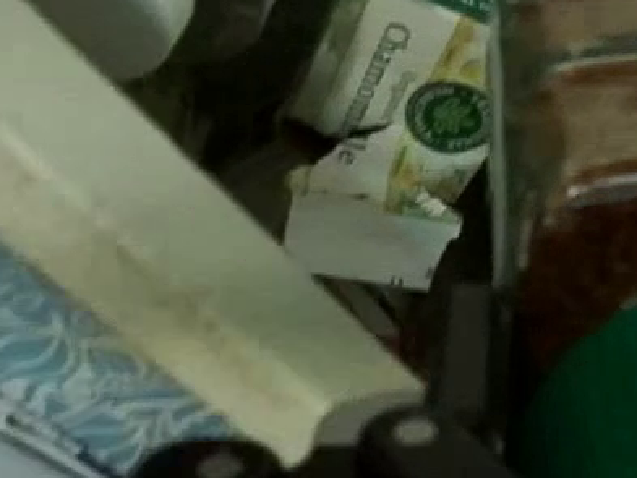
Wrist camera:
Q: What distance separates pixel x=324, y=94 from the camera?
A: 39.4cm
Q: What's the z-distance of pixel x=213, y=444 from the camera?
A: 11.8cm
Q: Can you tell me whether pixel x=239, y=78 or pixel x=0, y=230 is closer to the camera?
A: Pixel x=0, y=230
Q: Tell me the distance from the camera to pixel x=465, y=86.
A: 38.4cm
Q: Between pixel x=470, y=396 and pixel x=76, y=285, what's closest to the camera?
A: Pixel x=470, y=396
